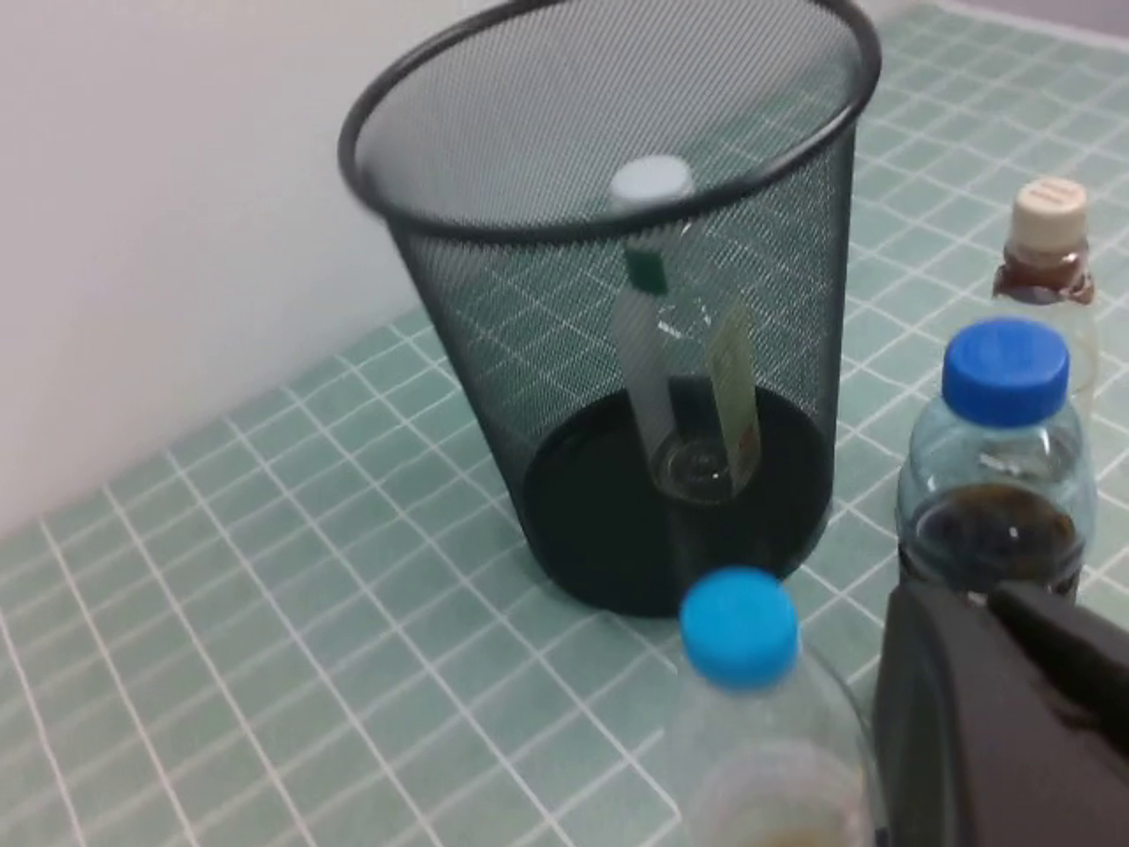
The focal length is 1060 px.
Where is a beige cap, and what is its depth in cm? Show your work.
Position in the image: (1048, 212)
Opposite edges: (1049, 177), (1049, 251)
Span in the image = 251 - 177 = 74 px
Real span ≈ 3.4 cm
Depth = focal length × real span / span in the image = 1060 × 3.4 / 74 = 48.7 cm
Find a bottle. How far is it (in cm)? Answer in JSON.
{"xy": [997, 493], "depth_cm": 38.5}
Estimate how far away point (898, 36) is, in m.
0.919
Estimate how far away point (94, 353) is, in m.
0.689
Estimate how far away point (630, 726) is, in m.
0.522
